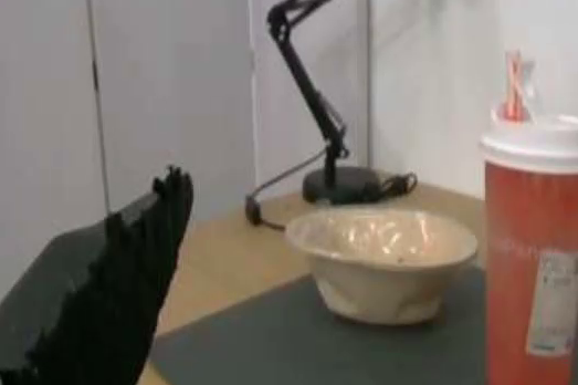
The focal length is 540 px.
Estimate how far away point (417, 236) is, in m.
0.64
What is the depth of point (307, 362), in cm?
53.3
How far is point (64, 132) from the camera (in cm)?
106.9
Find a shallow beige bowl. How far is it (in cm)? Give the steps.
Pixel: (389, 241)
Opposite edges: (379, 323), (382, 208)
Span in pixels = sqrt((382 - 379)^2 + (323 - 208)^2) = 115 px
Real span: about 13.3 cm
Distance from the camera = focal length * real span / span in pixels = 540 * 13.3 / 115 = 62.5 cm
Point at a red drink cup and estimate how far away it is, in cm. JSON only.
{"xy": [544, 162], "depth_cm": 35.2}
